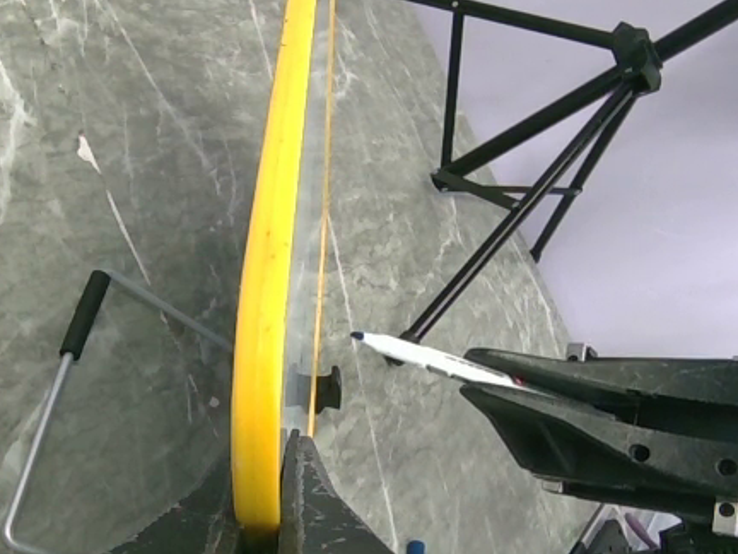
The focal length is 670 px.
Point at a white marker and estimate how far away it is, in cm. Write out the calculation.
Location: (427, 358)
Opposite edges: (353, 334), (522, 389)
Apparent size = √((522 − 353)² + (389 − 334)²) = 178 px
Actual size ≈ 8.0 cm
Distance from the camera = focal length × actual size ÷ apparent size = 670 × 8.0 ÷ 178 = 30.1 cm
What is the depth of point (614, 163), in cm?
79.1
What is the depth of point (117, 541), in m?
0.314
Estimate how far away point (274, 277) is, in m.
0.098
